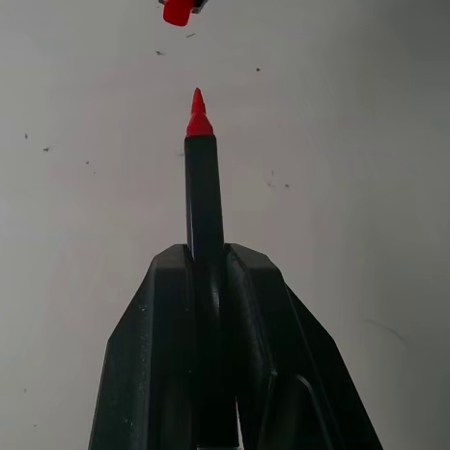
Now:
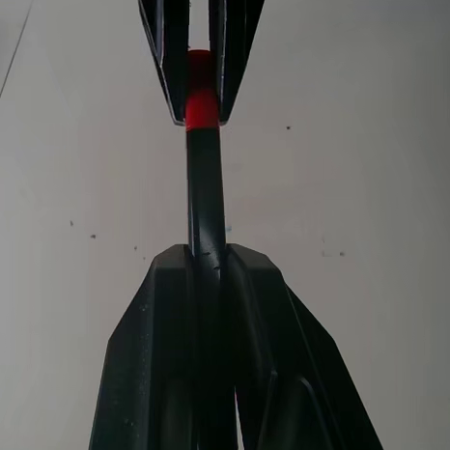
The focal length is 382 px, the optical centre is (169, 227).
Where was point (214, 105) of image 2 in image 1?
moved
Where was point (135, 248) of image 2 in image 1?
[88, 159]
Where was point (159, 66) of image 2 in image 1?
moved
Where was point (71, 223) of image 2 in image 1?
[27, 131]
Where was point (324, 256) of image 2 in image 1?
[271, 186]
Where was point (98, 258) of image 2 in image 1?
[49, 165]
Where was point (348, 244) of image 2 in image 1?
[294, 178]
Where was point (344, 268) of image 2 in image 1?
[287, 198]
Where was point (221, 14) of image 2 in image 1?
moved
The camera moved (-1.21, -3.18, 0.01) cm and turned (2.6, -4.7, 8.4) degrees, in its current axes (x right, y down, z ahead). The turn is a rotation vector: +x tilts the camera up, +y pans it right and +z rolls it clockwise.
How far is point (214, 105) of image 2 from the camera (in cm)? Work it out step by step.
In image 1: it moved, so can't triangulate
Depth by eye ≈ 10.9 cm
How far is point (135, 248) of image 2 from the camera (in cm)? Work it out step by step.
In image 1: (88, 159)
Lens distortion: small
Without the rotation = (88, 159) rotated by (-2.6, 4.7, -8.4) degrees = (113, 188)
Shift in y = 188 − 248 = -60 px
Pixels from centre = 188 − 227 = -39 px
Depth = (focal length × move down − pixels from centre × move ahead) ÷ shift = (382 × (-3.18) − (-39) × 0.01) ÷ (-60) = (-1214.76 − (-0.39)) ÷ (-60) = -1214.37 ÷ (-60) = 20.2 cm
